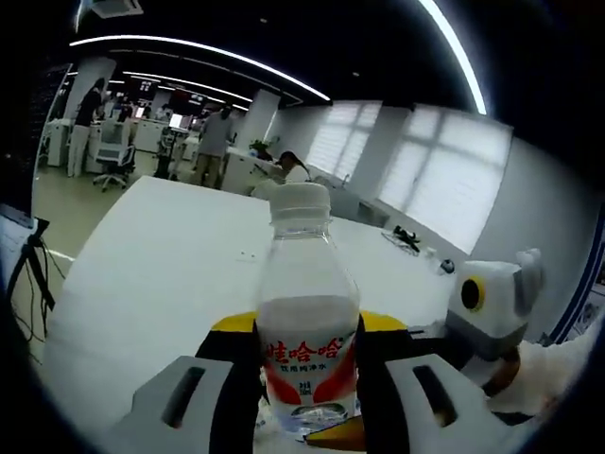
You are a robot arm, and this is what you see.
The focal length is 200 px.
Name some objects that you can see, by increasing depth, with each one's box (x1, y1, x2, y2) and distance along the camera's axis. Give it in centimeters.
- small black object: [441, 259, 455, 274]; 141.3 cm
- small black object: [393, 225, 420, 253]; 182.7 cm
- computer monitor: [169, 114, 182, 128]; 239.2 cm
- green potted plant: [249, 140, 273, 161]; 369.6 cm

